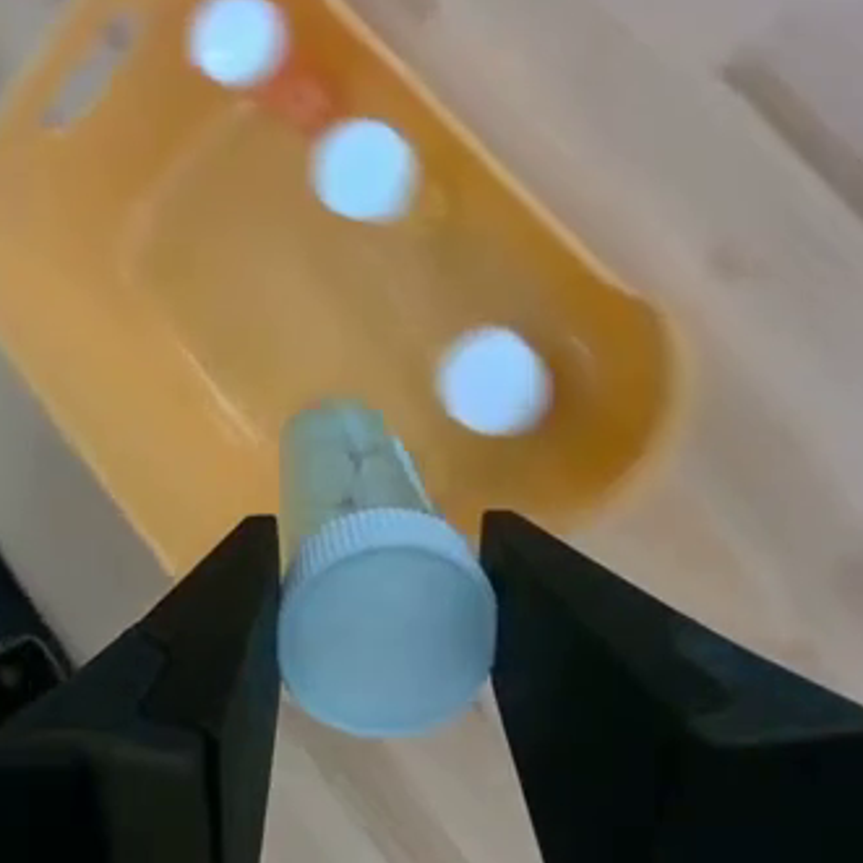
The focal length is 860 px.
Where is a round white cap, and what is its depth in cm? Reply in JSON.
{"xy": [235, 32], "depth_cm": 24.2}
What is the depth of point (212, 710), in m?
0.064
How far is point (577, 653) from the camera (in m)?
0.080
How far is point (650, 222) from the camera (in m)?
0.261
